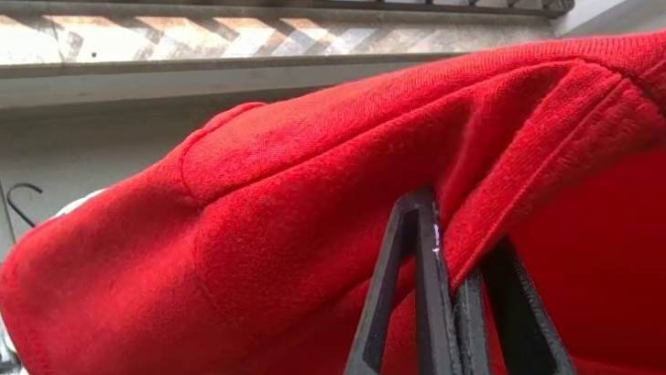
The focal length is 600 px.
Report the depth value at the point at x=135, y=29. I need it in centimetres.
The camera sees the point at x=135, y=29 at a depth of 99.8 centimetres.
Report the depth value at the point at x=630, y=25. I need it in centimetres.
The camera sees the point at x=630, y=25 at a depth of 139.7 centimetres.
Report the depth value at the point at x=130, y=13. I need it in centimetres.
The camera sees the point at x=130, y=13 at a depth of 98.9 centimetres.
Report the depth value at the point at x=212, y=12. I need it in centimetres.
The camera sees the point at x=212, y=12 at a depth of 105.8 centimetres.
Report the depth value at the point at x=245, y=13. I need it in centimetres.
The camera sees the point at x=245, y=13 at a depth of 109.0 centimetres.
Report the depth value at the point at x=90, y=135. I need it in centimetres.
The camera sees the point at x=90, y=135 at a depth of 121.0 centimetres.
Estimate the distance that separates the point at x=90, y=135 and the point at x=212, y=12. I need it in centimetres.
The point at x=90, y=135 and the point at x=212, y=12 are 36.4 centimetres apart.
